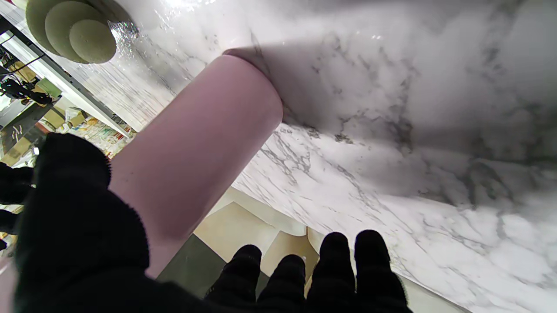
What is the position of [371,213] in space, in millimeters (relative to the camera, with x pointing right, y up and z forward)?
(95, -46, 230)

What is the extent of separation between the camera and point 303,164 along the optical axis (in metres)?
0.233

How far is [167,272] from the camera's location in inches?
25.61

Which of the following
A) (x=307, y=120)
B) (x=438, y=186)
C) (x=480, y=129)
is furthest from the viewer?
(x=307, y=120)

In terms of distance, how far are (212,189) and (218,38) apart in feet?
0.321

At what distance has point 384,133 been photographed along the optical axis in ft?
0.436

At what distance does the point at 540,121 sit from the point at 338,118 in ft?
0.281

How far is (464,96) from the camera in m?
0.091

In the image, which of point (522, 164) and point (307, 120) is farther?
point (307, 120)

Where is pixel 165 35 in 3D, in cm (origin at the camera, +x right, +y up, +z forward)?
(-8.9, 10.7, 19.3)

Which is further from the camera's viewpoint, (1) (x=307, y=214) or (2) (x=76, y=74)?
(2) (x=76, y=74)

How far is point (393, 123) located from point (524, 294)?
18.7 centimetres

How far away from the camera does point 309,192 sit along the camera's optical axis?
292mm

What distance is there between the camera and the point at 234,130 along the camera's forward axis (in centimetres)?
13.9

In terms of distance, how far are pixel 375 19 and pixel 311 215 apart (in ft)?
1.023

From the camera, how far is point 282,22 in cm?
11.4

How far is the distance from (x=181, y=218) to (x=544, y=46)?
0.499 ft

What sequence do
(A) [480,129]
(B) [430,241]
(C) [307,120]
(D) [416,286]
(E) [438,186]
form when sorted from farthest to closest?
(D) [416,286], (B) [430,241], (C) [307,120], (E) [438,186], (A) [480,129]

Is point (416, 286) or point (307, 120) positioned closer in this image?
point (307, 120)

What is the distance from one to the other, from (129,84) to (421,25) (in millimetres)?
435

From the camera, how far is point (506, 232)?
0.136 m

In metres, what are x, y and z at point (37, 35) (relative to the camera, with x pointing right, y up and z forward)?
(-0.212, 0.117, 0.208)

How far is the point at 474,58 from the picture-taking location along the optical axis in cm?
7.9
